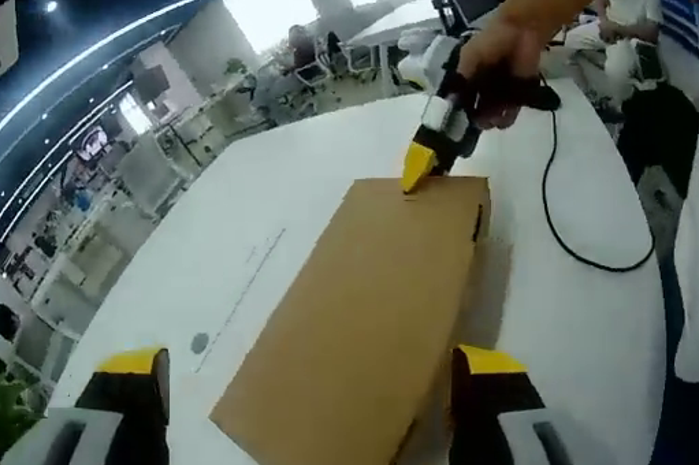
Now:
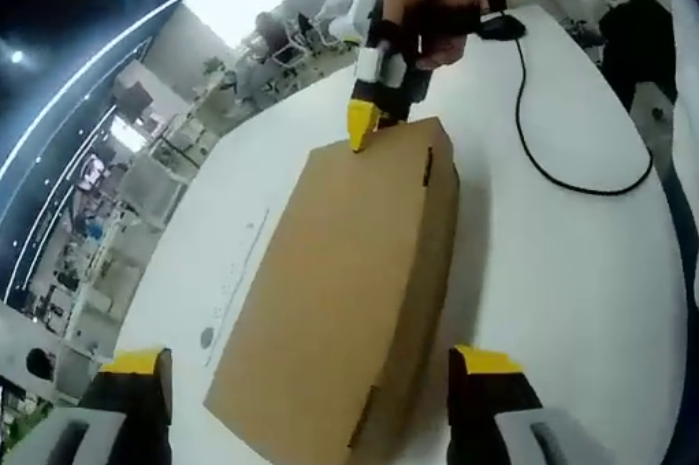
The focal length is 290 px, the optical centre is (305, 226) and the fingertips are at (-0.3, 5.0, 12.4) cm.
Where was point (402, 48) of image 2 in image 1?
[465, 104]
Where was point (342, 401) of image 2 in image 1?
[376, 433]
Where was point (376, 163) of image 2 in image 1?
[426, 208]
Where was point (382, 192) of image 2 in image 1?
[431, 238]
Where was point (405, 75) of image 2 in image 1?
[466, 131]
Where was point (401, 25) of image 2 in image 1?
[469, 81]
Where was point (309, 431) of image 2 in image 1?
[340, 458]
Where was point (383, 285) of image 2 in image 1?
[429, 327]
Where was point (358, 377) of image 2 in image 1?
[396, 414]
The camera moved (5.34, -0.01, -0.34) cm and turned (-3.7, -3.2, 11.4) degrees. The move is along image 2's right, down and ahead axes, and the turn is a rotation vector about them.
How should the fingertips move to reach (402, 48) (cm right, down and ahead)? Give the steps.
Same point in image 1: (465, 104)
Lens distortion: too large to triangulate
Estimated depth ≈ 21.7 cm
Right of the camera ≈ 8.9 cm
Down from the camera ≈ -16.3 cm
Offset = (right, down, depth) - fingertips = (8.9, -16.3, 21.7) - (-0.3, 5.0, 12.4) = (9.2, -21.3, 9.3) cm
Is that point where the fingertips would close? no
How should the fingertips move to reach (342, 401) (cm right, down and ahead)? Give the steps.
Same point in image 1: (376, 433)
Lens distortion: too large to triangulate
Estimated depth ≈ 14.7 cm
Right of the camera ≈ 2.2 cm
Down from the camera ≈ 10.3 cm
Offset = (right, down, depth) - fingertips = (2.2, 10.3, 14.7) - (-0.3, 5.0, 12.4) = (2.5, 5.3, 2.3) cm
Is that point where the fingertips would close? no
